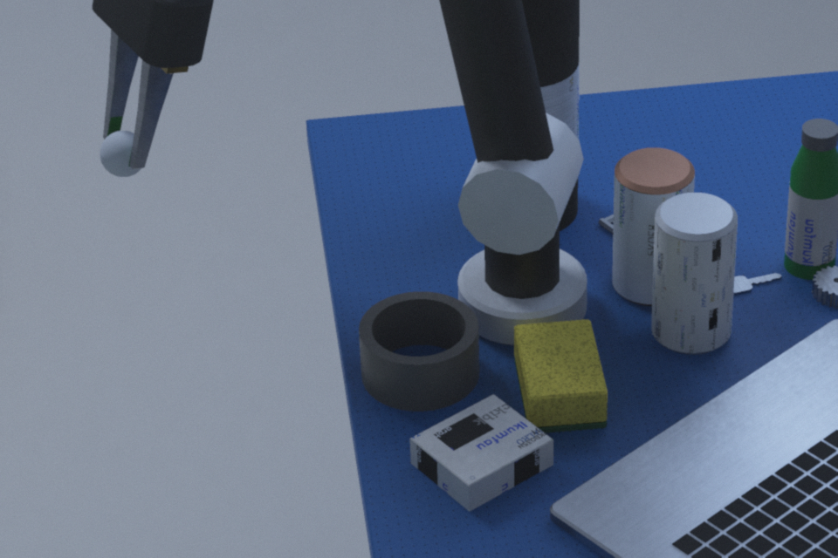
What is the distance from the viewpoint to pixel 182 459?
320.2 cm

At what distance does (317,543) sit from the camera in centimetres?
306.3

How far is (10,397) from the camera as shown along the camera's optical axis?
3320 mm

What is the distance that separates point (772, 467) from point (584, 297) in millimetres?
246

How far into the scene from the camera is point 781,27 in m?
4.043

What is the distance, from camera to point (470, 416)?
188.8 centimetres

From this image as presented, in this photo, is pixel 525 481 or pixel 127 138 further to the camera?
pixel 127 138

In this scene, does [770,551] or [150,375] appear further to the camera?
[150,375]

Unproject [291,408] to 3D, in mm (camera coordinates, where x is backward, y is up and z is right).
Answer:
(-3281, -176, -174)

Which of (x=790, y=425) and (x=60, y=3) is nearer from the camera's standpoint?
(x=790, y=425)

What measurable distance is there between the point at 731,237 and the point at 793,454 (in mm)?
184

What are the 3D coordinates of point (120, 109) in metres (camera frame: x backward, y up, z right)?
(-2.062, 0.145, -0.255)

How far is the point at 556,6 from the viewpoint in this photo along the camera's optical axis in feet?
6.532

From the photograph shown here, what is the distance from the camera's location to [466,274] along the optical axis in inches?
79.70

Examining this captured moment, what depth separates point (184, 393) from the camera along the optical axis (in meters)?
3.314

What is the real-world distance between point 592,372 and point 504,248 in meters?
0.126

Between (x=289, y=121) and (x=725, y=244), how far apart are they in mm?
2001
